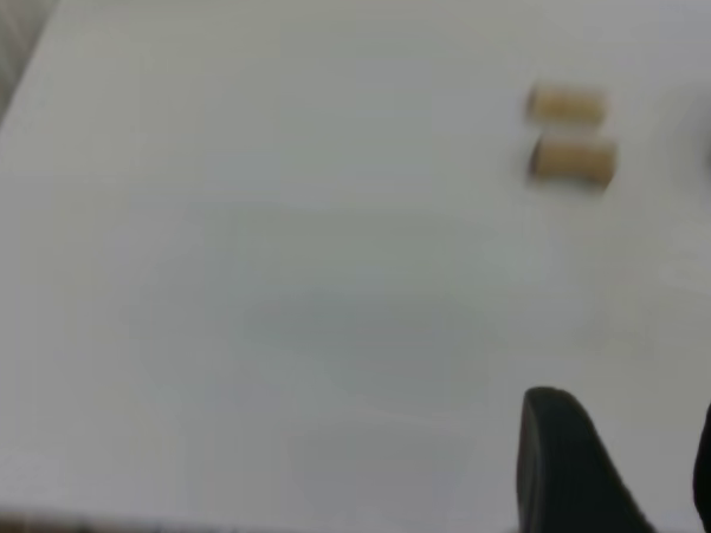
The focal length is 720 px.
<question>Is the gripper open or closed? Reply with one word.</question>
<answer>Open</answer>
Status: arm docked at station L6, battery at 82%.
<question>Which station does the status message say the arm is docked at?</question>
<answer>Station L6</answer>
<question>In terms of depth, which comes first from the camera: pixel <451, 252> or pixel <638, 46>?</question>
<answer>pixel <451, 252></answer>
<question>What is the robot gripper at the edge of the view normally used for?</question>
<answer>Grasping and holding objects</answer>
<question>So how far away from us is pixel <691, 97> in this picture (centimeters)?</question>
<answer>65.5</answer>
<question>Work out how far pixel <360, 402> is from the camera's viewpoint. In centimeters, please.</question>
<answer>49.9</answer>
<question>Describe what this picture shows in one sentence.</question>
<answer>A blurry view of a pale, whitish surface with two small tan, cylinder-like objects lying near each other towards the upper right, and dark gripper fingers at the lower right.</answer>
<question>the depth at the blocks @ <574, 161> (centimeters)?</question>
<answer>59.0</answer>
